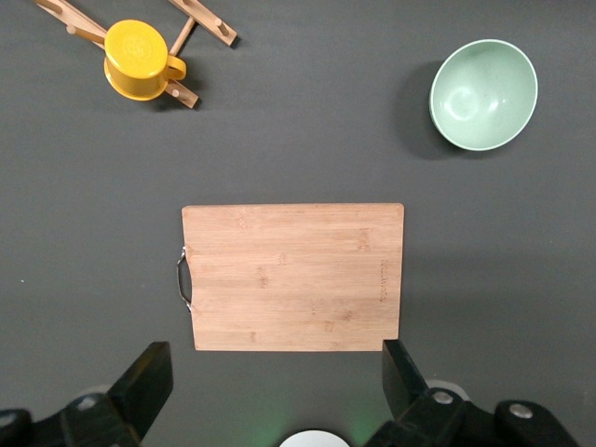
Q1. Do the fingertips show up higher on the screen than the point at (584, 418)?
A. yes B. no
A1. A. yes

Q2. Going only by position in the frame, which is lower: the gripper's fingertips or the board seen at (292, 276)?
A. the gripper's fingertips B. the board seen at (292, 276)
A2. A. the gripper's fingertips

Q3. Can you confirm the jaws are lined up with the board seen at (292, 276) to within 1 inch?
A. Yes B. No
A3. B. No

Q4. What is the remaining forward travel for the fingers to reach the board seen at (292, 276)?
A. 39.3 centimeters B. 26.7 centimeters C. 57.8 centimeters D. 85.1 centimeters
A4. A. 39.3 centimeters

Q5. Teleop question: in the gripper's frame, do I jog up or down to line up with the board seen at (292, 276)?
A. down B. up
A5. A. down

